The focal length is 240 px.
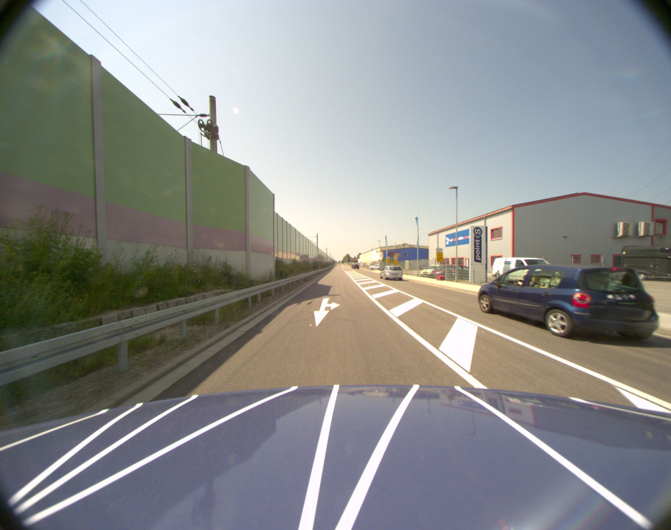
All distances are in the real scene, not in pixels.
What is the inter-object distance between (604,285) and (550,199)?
88.9 ft

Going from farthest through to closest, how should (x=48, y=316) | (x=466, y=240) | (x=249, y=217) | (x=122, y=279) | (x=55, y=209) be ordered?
(x=466, y=240)
(x=249, y=217)
(x=122, y=279)
(x=55, y=209)
(x=48, y=316)

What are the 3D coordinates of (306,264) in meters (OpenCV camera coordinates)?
(-4.41, -0.45, 34.50)

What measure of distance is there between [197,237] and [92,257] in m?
5.12

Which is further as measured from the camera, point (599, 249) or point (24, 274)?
point (599, 249)

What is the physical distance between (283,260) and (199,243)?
1627cm

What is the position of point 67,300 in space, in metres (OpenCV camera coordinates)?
(-4.98, 0.61, 4.35)

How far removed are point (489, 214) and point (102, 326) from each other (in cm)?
3319

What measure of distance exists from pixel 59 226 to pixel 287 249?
931 inches

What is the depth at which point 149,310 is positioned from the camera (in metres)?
5.94

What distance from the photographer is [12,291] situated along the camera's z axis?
3776 mm

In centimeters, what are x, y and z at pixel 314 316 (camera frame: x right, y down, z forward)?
(-72, 160, 767)

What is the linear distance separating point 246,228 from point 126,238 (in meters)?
5.86

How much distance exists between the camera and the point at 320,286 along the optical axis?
17895mm

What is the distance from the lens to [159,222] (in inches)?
323

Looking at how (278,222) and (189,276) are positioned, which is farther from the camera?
(278,222)

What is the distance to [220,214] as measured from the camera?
36.4 ft

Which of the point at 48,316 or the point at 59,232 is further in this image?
the point at 59,232

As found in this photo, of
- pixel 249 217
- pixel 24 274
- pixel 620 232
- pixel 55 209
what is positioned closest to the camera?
pixel 24 274

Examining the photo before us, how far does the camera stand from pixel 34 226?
15.3 ft

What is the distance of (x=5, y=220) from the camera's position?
4.36 meters

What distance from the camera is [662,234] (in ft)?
79.2

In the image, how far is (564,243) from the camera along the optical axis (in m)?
24.2
